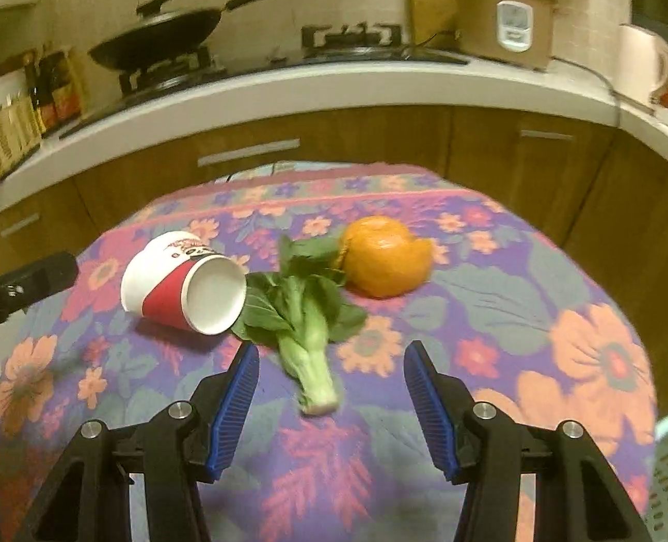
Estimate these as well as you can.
depth excess of the spot at pixel (x=465, y=305) over the spot at pixel (x=394, y=498) (millimetres): 80
depth excess of the spot at pixel (x=210, y=102) over the flowered purple tablecloth located at (x=516, y=298) (millimetres): 137
depth excess of the spot at pixel (x=365, y=145) over the spot at pixel (x=88, y=318) (millimetres): 195
